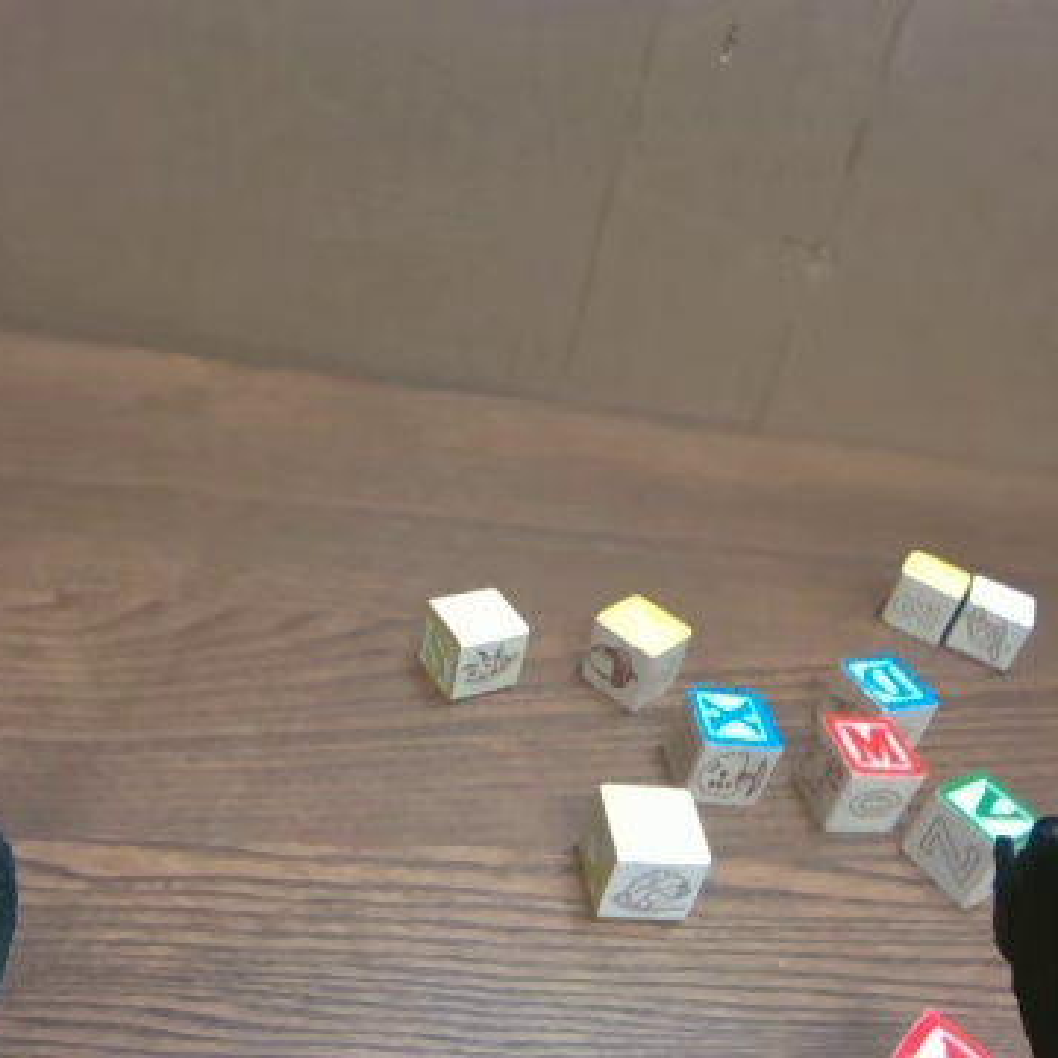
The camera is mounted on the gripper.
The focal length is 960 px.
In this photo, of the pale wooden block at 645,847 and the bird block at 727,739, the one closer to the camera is the pale wooden block.
